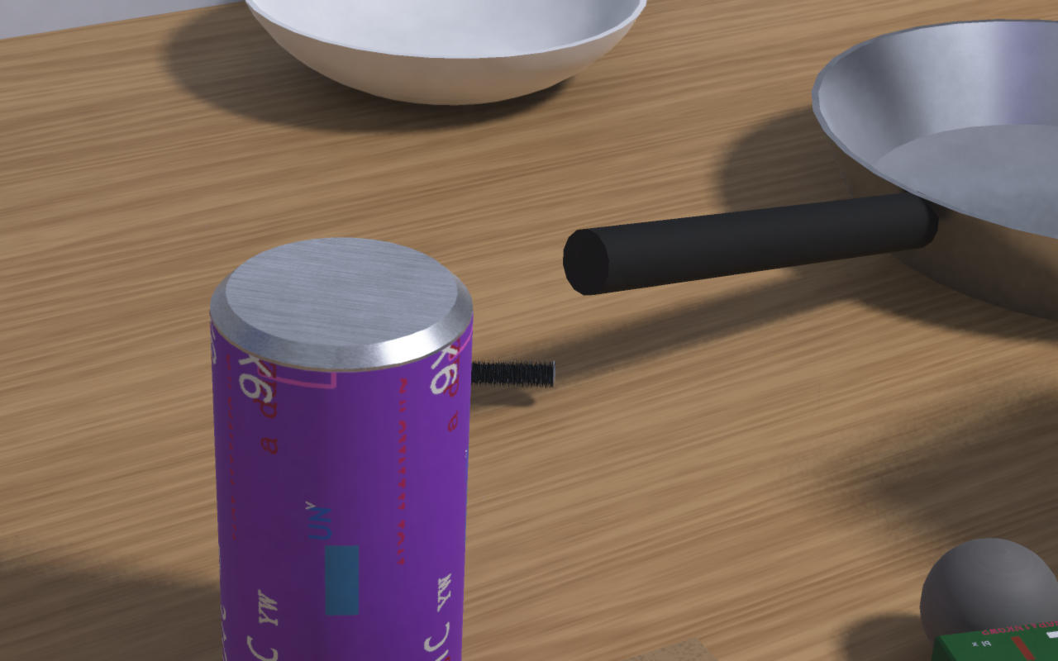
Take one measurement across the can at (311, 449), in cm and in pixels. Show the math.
Physical size ~ 6.4 cm
Edges: (215, 449), (468, 449)
Size in the image = 468 - 215 = 253 px
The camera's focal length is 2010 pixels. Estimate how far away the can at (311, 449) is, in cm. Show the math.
Distance from the camera = focal length * physical size / size in the image = 2010 * 6.4 / 253 = 50.8 cm
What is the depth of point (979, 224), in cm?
74.0
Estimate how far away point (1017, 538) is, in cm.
63.7
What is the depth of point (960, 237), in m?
0.753
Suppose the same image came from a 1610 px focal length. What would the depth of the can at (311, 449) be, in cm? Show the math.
Distance from the camera = focal length * physical size / size in the image = 1610 * 6.4 / 253 = 40.7 cm
